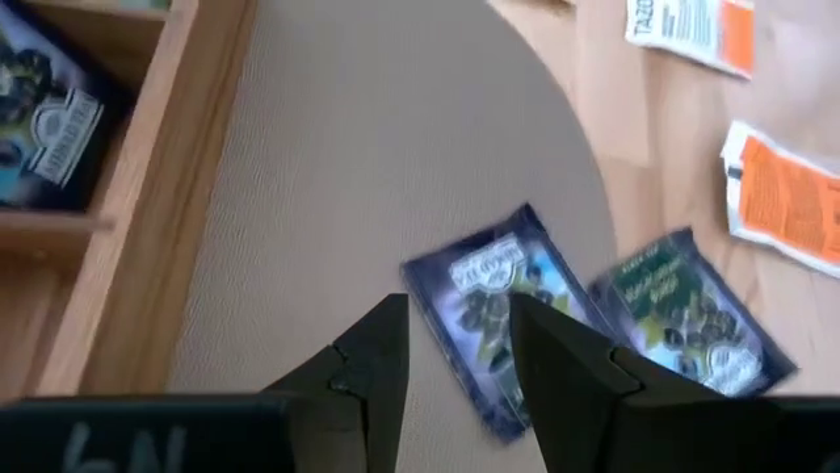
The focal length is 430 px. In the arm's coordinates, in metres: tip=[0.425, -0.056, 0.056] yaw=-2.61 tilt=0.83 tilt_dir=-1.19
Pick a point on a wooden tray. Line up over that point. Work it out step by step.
Wooden tray: at (97, 264)
Going straight down, the gripper lands at: (426, 358)
Error right in the image: about -0.094 m
Error up in the image: about 0.010 m
Image right, in the arm's axes = (cos(yaw), sin(yaw)) = (cos(-2.61), sin(-2.61)) = (-0.862, -0.507)
Image up, in the arm's axes = (-sin(yaw), cos(yaw)) = (0.507, -0.862)
Move = error right * image right + error up * image up = -0.094 * (-0.862, -0.507) + 0.010 * (0.507, -0.862) = (0.086, 0.039) m
New position = tip + move = (0.425, -0.056) + (0.086, 0.039) = (0.511, -0.017) m
Distance to move = sqrt(0.086^2 + 0.039^2) = 0.094 m
Already lined up (within 0.02 m)? 0.094 >= 0.02, so no
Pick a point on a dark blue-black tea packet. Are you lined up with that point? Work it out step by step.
Dark blue-black tea packet: at (66, 104)
Going straight down, the gripper lands at: (426, 358)
Error right in the image: about -0.129 m
Error up in the image: about 0.072 m
Image right, in the arm's axes = (cos(yaw), sin(yaw)) = (cos(-2.61), sin(-2.61)) = (-0.862, -0.507)
Image up, in the arm's axes = (-sin(yaw), cos(yaw)) = (0.507, -0.862)
Move = error right * image right + error up * image up = -0.129 * (-0.862, -0.507) + 0.072 * (0.507, -0.862) = (0.148, 0.003) m
New position = tip + move = (0.425, -0.056) + (0.148, 0.003) = (0.573, -0.053) m
Distance to move = sqrt(0.148^2 + 0.003^2) = 0.148 m
Lined up (within 0.02 m)? 0.148 >= 0.02, so no
